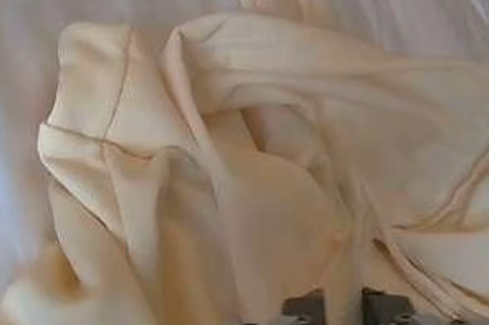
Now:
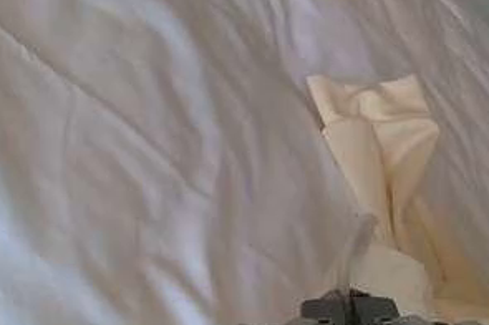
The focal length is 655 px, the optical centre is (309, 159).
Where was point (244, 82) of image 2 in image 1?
out of view
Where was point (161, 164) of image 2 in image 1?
out of view
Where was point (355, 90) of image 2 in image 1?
out of view
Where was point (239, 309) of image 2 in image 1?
out of view
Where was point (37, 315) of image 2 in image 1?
out of view
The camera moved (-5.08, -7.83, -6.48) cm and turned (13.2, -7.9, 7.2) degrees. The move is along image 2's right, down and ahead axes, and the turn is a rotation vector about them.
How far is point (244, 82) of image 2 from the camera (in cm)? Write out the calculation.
Match in image 1: out of view, so can't triangulate
Estimated depth ~ 45.6 cm
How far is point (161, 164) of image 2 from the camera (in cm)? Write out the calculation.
Match in image 1: out of view, so can't triangulate
Estimated depth ~ 32.8 cm
